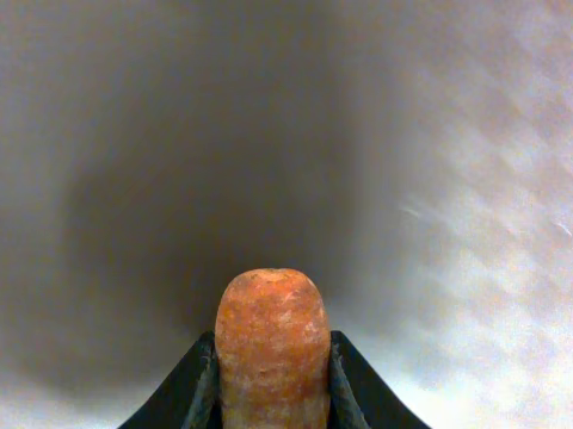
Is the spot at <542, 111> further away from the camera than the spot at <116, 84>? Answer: yes
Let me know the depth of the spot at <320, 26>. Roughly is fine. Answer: about 10 cm
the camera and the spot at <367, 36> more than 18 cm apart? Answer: no
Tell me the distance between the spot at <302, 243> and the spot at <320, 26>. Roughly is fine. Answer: about 6 cm
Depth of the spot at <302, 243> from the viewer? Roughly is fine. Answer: about 10 cm
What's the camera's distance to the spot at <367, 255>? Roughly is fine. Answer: about 11 cm
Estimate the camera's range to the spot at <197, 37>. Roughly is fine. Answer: about 9 cm
